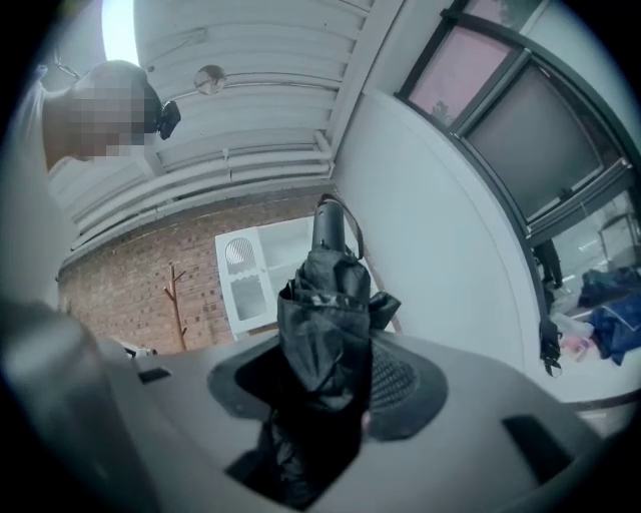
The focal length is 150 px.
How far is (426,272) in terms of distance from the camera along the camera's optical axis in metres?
0.973

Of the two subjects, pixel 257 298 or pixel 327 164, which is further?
pixel 327 164

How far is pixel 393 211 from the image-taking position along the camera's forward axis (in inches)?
44.54

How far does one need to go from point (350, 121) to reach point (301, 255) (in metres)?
1.428

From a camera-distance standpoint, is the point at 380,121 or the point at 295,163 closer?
the point at 380,121

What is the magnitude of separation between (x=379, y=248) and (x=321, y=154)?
1070 millimetres

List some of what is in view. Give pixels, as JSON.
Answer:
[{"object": "folded black umbrella", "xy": [323, 341]}]

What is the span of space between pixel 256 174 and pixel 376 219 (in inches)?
46.57

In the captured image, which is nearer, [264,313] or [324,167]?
[264,313]

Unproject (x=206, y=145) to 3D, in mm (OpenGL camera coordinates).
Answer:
(-1154, 1077, -1059)

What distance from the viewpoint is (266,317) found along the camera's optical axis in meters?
0.815

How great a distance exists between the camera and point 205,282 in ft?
3.474

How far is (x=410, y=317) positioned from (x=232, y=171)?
6.819ft

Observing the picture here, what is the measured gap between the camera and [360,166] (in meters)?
1.327

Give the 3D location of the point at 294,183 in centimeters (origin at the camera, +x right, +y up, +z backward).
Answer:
(-34.5, 83.2, -163.6)

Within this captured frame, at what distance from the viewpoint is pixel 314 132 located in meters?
1.431

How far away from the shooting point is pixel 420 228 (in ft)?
3.105

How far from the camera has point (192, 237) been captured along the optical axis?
114.6cm
